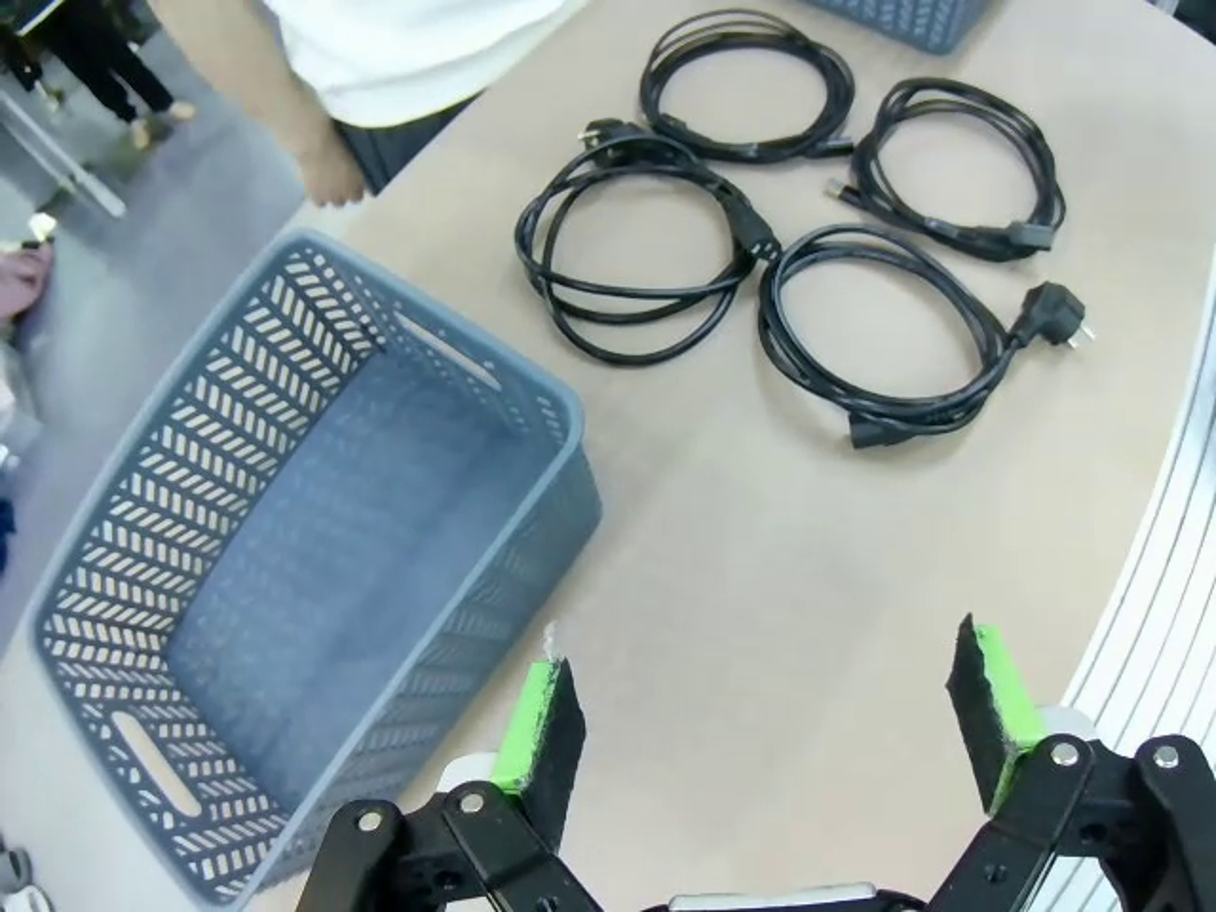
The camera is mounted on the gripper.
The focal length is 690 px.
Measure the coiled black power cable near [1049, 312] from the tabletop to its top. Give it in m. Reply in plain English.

The coiled black power cable near [1049, 312] rises 0.034 m from the tabletop.

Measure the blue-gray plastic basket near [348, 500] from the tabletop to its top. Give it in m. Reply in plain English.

The blue-gray plastic basket near [348, 500] stands 0.120 m high.

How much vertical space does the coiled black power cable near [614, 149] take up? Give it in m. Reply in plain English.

The coiled black power cable near [614, 149] stands 0.037 m high.

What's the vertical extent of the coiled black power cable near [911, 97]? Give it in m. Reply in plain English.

The coiled black power cable near [911, 97] stands 0.035 m high.

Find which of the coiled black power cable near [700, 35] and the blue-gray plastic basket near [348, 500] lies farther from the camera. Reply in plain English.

Out of the coiled black power cable near [700, 35] and the blue-gray plastic basket near [348, 500], the one further from the camera is the coiled black power cable.

